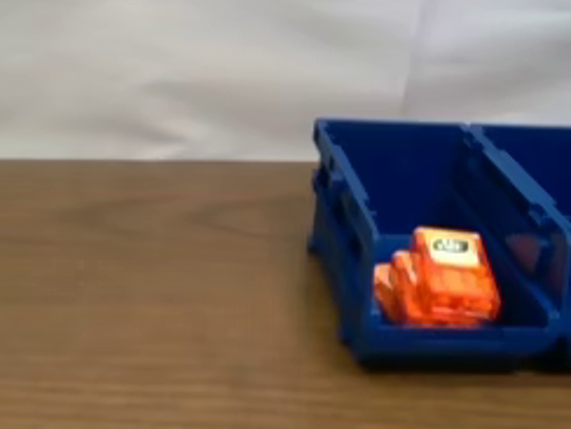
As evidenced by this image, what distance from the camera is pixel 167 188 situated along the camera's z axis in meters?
0.573

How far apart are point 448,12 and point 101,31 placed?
0.257 meters

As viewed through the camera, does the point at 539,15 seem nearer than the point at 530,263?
No

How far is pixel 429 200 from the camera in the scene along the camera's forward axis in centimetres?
52.9

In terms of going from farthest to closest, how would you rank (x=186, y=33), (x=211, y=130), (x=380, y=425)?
(x=211, y=130), (x=186, y=33), (x=380, y=425)

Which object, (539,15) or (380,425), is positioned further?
(539,15)

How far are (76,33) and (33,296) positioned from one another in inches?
8.82

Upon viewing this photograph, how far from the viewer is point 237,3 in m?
0.568

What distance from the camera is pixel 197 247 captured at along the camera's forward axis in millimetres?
500

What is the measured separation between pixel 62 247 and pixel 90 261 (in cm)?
2.6

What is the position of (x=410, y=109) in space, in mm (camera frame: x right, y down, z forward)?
(95, -82, 628)

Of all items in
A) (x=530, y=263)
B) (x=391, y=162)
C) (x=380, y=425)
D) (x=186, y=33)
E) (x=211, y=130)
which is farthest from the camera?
(x=211, y=130)

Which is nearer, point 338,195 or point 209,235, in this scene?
point 338,195

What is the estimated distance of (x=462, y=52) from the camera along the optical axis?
615 mm

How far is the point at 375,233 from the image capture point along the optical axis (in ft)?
1.235

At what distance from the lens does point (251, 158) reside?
0.629 metres

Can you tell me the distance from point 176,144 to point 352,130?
17.1 centimetres

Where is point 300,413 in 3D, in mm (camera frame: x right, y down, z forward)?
(6, 97, 367)

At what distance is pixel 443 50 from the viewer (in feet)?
2.005

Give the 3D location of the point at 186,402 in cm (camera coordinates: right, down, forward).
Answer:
(-4.9, 9.2, 36.4)

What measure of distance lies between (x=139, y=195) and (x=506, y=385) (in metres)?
0.289

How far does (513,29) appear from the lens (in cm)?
61.4

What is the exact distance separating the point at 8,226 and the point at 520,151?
344 mm
